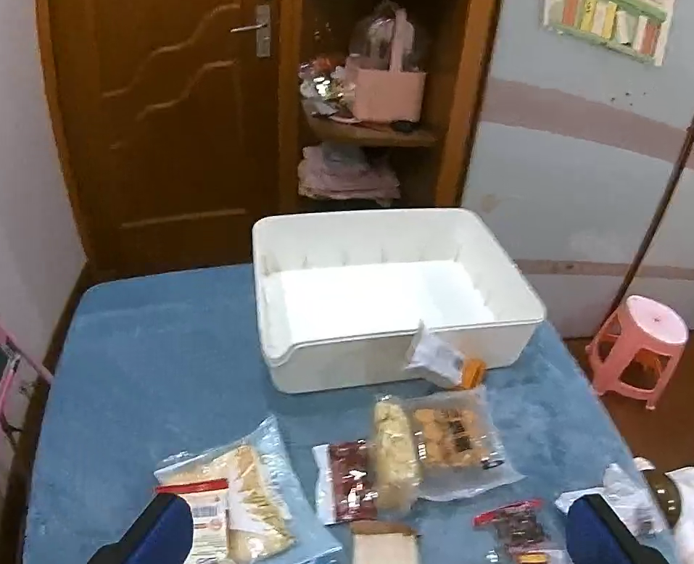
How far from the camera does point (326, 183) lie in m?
1.356

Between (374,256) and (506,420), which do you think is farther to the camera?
(374,256)

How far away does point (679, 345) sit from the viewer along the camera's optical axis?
1152 millimetres

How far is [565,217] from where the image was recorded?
1.209 m

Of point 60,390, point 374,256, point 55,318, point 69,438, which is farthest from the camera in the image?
point 55,318

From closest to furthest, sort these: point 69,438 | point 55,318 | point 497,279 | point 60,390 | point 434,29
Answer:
point 69,438 < point 60,390 < point 497,279 < point 434,29 < point 55,318

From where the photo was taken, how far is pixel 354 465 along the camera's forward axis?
39.4 cm

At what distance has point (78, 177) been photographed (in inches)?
59.66

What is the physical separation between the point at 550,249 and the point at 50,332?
1705 mm

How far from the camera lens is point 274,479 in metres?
0.378

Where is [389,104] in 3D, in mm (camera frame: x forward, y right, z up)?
(1105, 104, 472)

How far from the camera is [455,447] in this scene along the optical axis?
38.6 centimetres

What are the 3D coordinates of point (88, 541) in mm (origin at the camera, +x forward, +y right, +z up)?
(319, -254, -230)

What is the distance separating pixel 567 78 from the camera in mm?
939

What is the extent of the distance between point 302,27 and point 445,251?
1097mm

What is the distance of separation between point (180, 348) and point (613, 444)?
540mm

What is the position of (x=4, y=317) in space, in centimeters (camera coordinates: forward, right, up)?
(104.2, -101.8, -4.5)

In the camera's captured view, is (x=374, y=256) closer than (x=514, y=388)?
No

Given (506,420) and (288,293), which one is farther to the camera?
(288,293)

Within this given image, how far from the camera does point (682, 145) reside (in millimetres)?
1074

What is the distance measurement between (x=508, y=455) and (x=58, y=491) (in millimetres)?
482

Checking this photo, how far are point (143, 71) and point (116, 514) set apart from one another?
4.875 ft

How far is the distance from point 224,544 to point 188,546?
0.850ft
